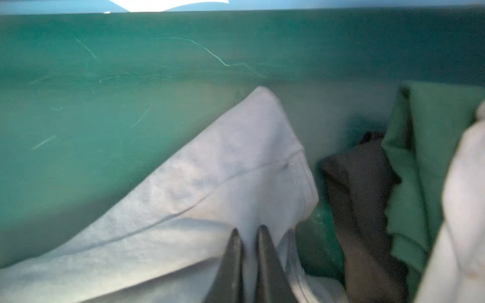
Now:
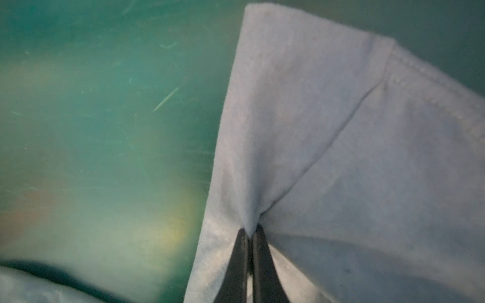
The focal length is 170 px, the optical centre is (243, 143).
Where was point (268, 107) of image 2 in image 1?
[107, 151]
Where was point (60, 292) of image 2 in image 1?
out of view
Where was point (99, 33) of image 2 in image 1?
[3, 91]
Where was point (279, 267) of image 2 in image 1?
[96, 263]
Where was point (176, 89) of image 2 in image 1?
[54, 135]
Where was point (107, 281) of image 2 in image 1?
out of view
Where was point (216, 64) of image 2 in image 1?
[84, 124]
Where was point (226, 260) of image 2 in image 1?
[57, 268]
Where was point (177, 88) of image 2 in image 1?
[55, 135]
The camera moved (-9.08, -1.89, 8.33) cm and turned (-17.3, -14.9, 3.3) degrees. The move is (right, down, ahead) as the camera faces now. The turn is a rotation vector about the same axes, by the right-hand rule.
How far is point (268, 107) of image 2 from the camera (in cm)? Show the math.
Same point in image 1: (107, 151)
Lens distortion: small
Without the rotation = (107, 151) rotated by (17.3, 14.9, -3.3) degrees = (165, 107)
Parallax in x = 165 − 268 = -103 px
Pixels from centre = 165 − 243 = -78 px
Depth = (focal length × move right − pixels from centre × move ahead) / parallax = (170 × (-9.08) − (-78) × 8.33) / (-103) = (-1543.6 − (-649.74)) / (-103) = -893.86 / (-103) = 8.7 cm
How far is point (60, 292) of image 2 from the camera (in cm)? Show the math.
Same point in image 1: out of view, so can't triangulate
Depth ≈ 15.9 cm
